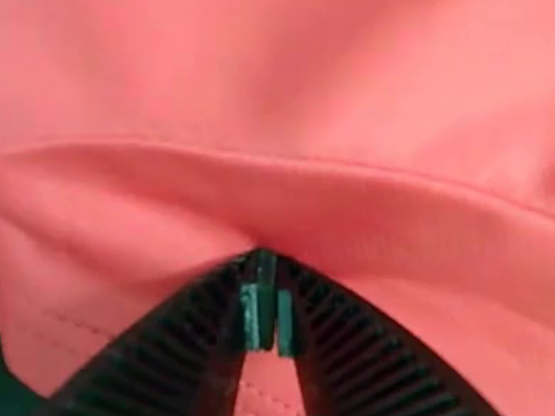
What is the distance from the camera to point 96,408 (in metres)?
0.090

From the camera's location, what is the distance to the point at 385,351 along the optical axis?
100 millimetres

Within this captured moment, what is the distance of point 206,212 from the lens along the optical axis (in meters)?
0.129

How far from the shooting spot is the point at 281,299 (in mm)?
117

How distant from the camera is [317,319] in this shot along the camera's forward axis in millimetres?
109

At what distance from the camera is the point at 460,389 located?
0.091 metres

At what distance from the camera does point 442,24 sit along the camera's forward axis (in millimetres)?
122

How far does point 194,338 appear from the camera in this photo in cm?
10.3

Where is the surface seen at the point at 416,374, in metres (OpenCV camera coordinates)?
(0.021, 0.025, 0.095)

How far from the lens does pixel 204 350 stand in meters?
0.101

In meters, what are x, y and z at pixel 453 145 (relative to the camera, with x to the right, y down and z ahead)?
(0.035, -0.012, 0.123)

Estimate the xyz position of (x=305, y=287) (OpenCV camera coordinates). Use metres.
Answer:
(0.005, 0.015, 0.119)
